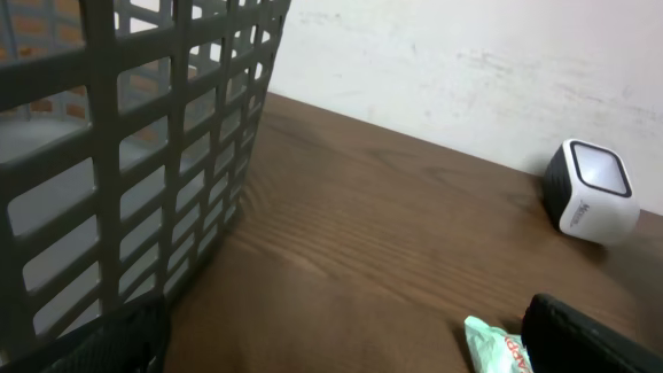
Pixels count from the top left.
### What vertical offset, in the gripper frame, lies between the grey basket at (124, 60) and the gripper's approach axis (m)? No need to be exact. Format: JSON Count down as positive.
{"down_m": -0.06}

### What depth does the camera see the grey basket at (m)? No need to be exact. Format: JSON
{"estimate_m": 0.11}

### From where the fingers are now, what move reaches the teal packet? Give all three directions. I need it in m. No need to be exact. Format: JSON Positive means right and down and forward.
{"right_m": 0.11, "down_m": 0.16, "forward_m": 0.11}

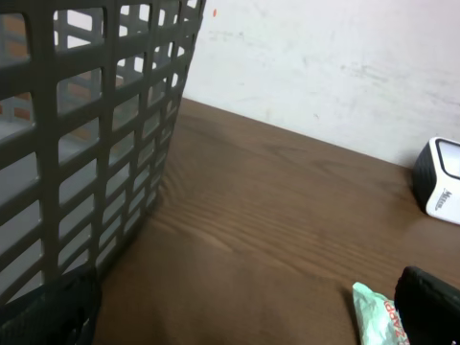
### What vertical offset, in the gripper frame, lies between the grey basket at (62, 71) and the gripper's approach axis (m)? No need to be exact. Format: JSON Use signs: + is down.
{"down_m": -0.06}

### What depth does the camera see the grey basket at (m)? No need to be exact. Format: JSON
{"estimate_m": 0.10}

